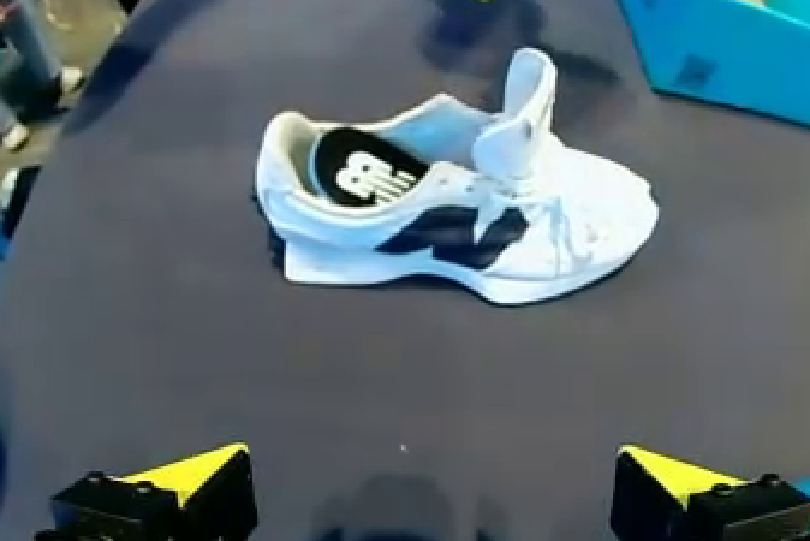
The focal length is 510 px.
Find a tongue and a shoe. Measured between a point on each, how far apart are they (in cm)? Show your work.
Tongue: pixel (510, 143), depth ≈ 25.5 cm
Shoe: pixel (479, 198), depth ≈ 30.4 cm
Offset across the image ≈ 2.5 cm
Depth offset = 30.4 − 25.5 = 4.9 cm
Distance = √(offset across the image² + depth offset²) = √(2.5² + 4.9²) = 5.5 cm
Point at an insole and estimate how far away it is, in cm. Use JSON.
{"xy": [361, 171], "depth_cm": 32.1}
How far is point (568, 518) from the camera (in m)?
0.304
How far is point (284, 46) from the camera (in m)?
0.485
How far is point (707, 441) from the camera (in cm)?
32.9
